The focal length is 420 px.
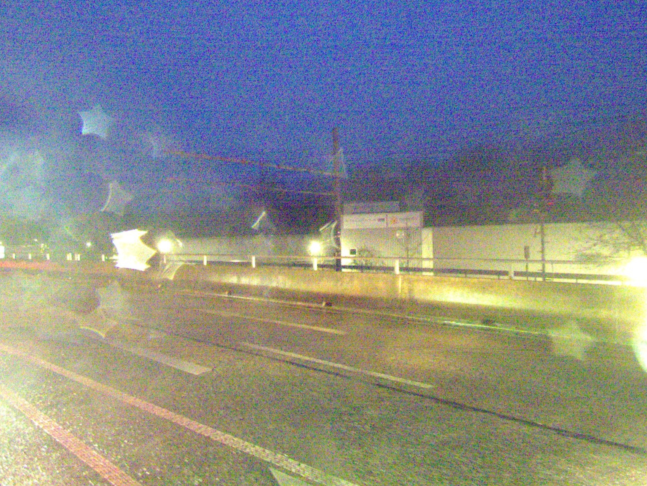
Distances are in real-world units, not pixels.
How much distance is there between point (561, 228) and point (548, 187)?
32867 mm

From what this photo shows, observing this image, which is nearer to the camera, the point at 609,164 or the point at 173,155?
the point at 173,155

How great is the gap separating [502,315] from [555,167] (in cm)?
851

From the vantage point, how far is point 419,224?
50.5 m

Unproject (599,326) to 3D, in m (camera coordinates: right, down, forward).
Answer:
(4.13, 1.21, 6.72)

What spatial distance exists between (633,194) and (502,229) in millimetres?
19586

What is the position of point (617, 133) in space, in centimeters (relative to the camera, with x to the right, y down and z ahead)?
(1682, -614, 2566)

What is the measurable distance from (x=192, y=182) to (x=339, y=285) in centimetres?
1286

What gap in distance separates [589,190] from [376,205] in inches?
1944

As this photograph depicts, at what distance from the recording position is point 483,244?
143 ft

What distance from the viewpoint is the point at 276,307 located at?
34.2 ft

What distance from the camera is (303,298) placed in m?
10.2

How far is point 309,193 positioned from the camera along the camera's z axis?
89.7 feet

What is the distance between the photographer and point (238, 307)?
1010 cm

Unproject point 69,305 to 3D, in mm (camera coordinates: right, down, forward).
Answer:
(-6488, 1556, 10256)

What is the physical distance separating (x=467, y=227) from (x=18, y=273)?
3798cm

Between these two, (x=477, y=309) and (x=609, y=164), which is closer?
(x=477, y=309)

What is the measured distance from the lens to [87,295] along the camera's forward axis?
492 inches

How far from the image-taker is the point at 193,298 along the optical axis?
12837 millimetres

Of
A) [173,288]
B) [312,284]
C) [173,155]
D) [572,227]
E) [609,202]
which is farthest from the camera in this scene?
[572,227]

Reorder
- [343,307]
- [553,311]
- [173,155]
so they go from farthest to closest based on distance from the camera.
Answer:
[173,155]
[343,307]
[553,311]

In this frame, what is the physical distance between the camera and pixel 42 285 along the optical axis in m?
16.3

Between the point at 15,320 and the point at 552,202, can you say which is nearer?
the point at 15,320
